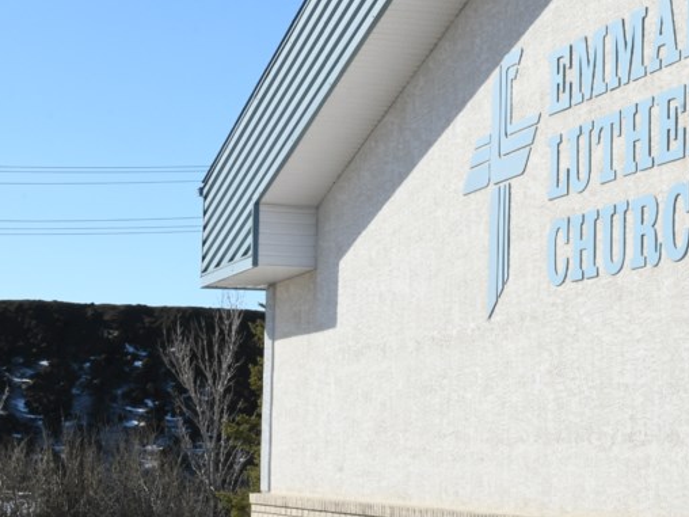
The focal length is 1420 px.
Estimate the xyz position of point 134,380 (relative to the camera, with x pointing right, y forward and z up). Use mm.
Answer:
(-7395, 50309, -4300)

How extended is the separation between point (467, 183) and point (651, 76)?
334 centimetres

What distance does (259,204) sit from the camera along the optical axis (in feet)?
59.0

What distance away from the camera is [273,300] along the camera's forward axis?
19896 millimetres

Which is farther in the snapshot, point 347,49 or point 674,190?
point 347,49

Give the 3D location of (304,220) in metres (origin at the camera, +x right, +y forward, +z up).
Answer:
(-0.51, 18.15, 0.49)

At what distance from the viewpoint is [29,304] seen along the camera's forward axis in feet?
167

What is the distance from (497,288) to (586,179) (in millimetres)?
1741

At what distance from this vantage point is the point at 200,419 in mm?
39696

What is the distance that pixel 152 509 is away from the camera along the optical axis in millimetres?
30175

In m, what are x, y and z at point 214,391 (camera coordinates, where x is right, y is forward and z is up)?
(-3.70, 40.73, -3.79)

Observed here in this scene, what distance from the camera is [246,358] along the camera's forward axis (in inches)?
1891

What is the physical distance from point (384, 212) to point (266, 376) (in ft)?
16.2

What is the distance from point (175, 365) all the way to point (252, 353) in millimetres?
2589

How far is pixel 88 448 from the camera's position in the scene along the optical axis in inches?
1211

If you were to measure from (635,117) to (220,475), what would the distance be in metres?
27.0

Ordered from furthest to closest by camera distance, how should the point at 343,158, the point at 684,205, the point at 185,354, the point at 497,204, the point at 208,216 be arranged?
the point at 185,354
the point at 208,216
the point at 343,158
the point at 497,204
the point at 684,205

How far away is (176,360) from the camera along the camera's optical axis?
44.3m

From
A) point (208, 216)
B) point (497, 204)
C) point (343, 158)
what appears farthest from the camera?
point (208, 216)

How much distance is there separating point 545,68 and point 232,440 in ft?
89.2

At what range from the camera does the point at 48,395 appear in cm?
4900

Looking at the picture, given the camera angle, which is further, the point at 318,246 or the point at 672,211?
the point at 318,246

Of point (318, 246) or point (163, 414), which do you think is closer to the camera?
point (318, 246)
